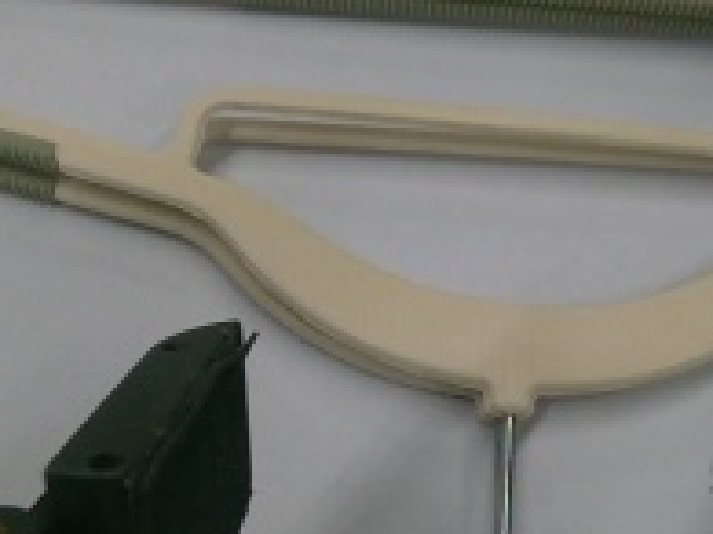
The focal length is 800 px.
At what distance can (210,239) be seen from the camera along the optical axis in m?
0.176

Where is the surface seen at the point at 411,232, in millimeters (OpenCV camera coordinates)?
(13, -8, 182)

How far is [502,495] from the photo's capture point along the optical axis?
142 mm

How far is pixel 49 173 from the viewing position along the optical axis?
186mm

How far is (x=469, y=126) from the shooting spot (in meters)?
0.193

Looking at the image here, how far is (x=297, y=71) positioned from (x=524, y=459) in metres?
0.120

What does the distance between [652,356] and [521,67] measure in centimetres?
9.3

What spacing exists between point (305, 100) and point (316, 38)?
31 mm

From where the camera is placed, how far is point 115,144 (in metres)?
0.186

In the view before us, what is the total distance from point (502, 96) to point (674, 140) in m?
0.045

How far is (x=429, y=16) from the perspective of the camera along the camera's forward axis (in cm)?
22.5

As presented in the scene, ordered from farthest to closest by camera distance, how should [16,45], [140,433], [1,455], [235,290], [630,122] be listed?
[16,45], [630,122], [235,290], [1,455], [140,433]

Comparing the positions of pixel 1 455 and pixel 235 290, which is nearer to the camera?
pixel 1 455

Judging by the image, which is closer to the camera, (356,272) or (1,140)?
(356,272)

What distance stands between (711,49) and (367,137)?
0.102 meters

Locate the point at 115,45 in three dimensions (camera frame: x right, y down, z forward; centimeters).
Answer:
(-6.4, -5.8, 22.0)

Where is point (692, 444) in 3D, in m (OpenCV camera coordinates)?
(0.066, 0.035, 0.149)

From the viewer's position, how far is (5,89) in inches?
8.30

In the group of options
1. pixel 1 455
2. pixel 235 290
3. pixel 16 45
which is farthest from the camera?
pixel 16 45

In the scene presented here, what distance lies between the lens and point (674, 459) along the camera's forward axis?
14.7cm

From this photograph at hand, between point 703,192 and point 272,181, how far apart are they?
103mm

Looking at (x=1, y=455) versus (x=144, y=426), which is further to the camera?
(x=1, y=455)

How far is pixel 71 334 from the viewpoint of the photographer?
6.56 inches
